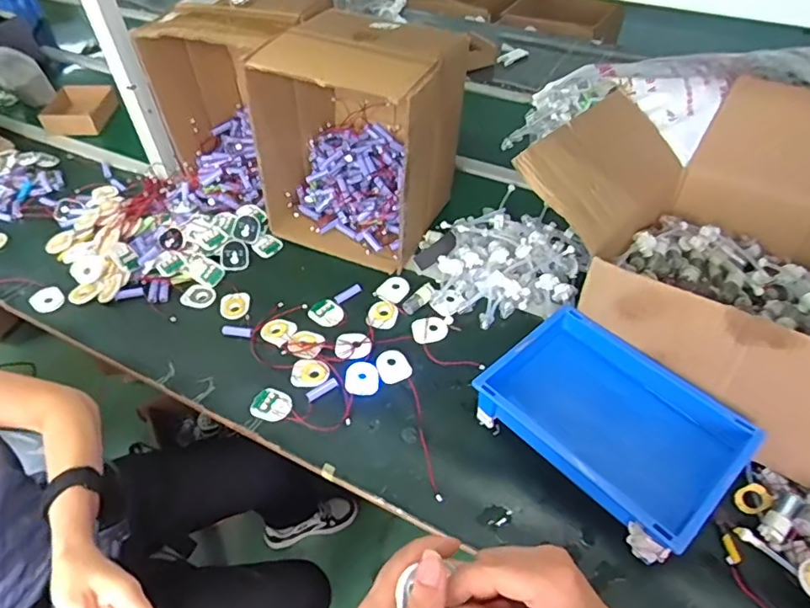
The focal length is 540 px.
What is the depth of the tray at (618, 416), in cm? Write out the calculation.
Opposite edges: (511, 347), (723, 498)
True span ≈ 36.1 cm
Span in pixels = √((723 - 511)² + (498 - 347)²) = 260 px
Distance = focal length · true span / span in pixels = 540 · 36.1 / 260 = 75.0 cm
